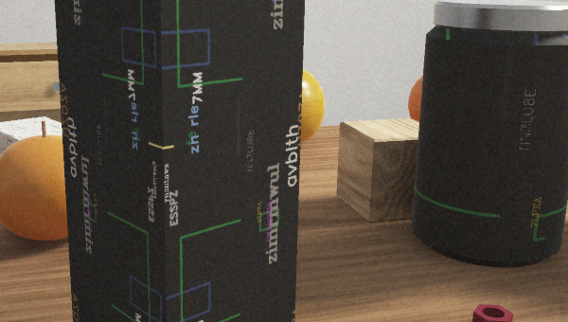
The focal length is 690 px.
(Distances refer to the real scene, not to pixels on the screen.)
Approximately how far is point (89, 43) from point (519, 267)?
0.922 ft

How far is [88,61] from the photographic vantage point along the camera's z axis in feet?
0.81

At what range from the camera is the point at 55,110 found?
1998mm

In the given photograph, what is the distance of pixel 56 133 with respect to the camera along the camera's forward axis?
0.58 metres

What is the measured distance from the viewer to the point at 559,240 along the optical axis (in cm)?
41.3

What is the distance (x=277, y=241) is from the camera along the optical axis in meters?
0.27

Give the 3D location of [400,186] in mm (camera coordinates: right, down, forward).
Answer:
(78, 17, 466)

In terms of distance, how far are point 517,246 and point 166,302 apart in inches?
9.22

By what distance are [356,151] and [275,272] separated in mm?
220

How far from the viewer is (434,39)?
0.40 meters

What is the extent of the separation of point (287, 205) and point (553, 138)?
0.614 feet

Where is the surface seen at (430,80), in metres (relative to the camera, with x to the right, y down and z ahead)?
(0.085, -0.047, 0.403)

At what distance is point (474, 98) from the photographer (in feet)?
1.24

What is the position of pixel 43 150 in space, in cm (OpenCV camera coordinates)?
(-14.2, -0.6, 39.7)

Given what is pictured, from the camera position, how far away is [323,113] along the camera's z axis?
645 mm

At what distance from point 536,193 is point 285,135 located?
192mm

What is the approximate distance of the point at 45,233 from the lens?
0.40 metres
